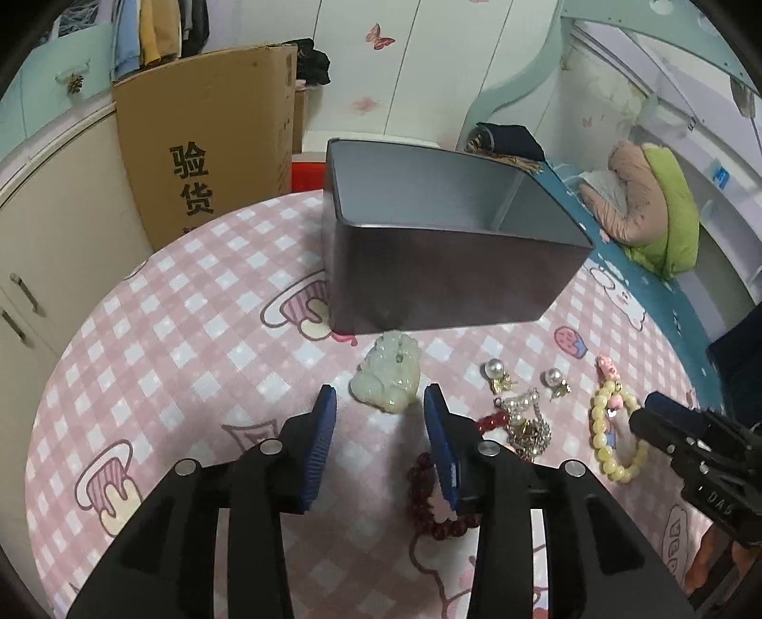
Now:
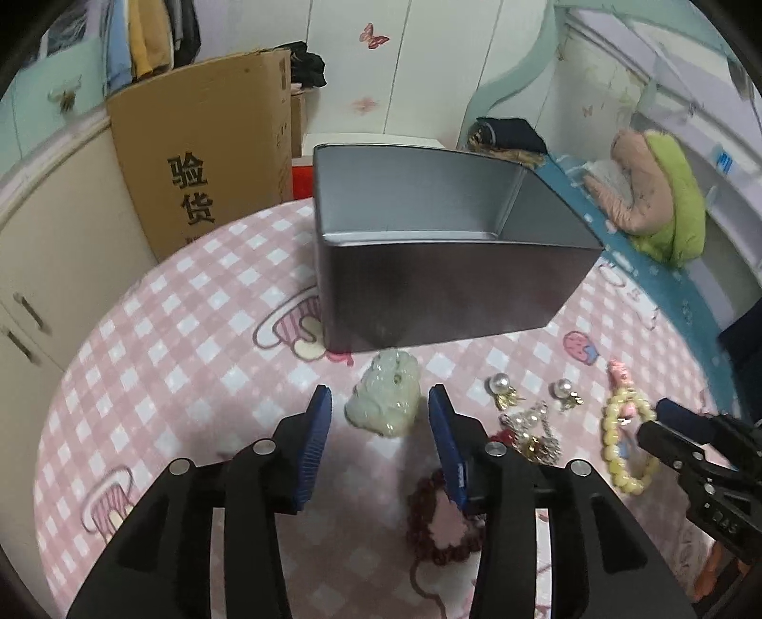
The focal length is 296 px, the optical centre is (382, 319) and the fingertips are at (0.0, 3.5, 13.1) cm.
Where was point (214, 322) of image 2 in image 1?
[222, 301]
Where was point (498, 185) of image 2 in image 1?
[498, 185]
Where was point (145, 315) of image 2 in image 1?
[152, 292]
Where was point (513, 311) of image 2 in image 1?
[508, 304]
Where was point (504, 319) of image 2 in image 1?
[499, 311]
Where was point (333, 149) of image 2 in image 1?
[346, 143]
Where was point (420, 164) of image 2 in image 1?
[424, 163]
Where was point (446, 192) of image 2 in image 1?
[447, 190]
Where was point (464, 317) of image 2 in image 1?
[462, 307]
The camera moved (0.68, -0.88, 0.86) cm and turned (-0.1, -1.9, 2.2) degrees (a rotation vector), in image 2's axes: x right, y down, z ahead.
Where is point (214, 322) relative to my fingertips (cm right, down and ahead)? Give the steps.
In image 1: (222, 301)
Lens distortion: too large to triangulate
Depth by eye ≈ 14.4 cm
Right of the camera ≈ -9.3 cm
Down from the camera ≈ 0.2 cm
Offset = (right, down, depth) - fingertips = (-9.3, 0.2, 14.4) - (0.0, 3.5, 13.1) = (-9.3, -3.3, 1.3) cm
Would closing now pinch that exact spot? no
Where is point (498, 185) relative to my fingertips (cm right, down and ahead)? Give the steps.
In image 1: (498, 185)
Lens distortion: too large to triangulate
Depth by eye ≈ 18.2 cm
Right of the camera ≈ 8.2 cm
Down from the camera ≈ -9.5 cm
Offset = (right, down, depth) - fingertips = (8.2, -9.5, 18.2) - (0.0, 3.5, 13.1) = (8.2, -13.0, 5.1) cm
Would closing now pinch that exact spot? no
